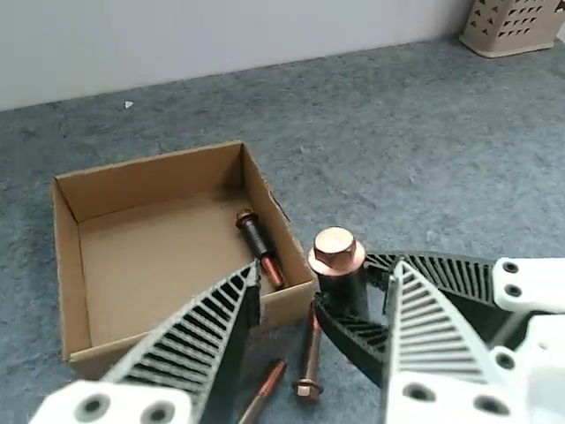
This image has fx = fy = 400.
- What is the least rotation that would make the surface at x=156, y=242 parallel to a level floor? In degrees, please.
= 1
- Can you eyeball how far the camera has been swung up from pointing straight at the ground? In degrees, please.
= 40
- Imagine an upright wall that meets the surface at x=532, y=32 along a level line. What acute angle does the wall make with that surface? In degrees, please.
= 3
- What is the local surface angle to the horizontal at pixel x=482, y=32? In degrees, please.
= 87
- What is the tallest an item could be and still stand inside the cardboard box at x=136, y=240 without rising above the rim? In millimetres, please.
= 50
